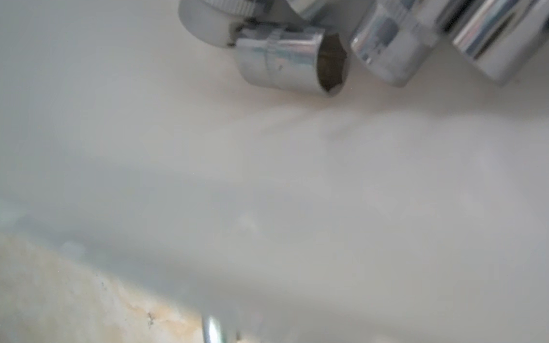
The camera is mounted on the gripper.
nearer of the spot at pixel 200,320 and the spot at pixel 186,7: The spot at pixel 186,7.
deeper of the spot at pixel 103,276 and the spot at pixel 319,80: The spot at pixel 103,276.
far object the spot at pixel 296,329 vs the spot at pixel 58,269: The spot at pixel 58,269.
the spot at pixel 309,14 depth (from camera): 8 cm.
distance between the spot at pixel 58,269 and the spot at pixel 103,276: 5 cm.
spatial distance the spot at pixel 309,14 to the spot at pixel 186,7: 3 cm.
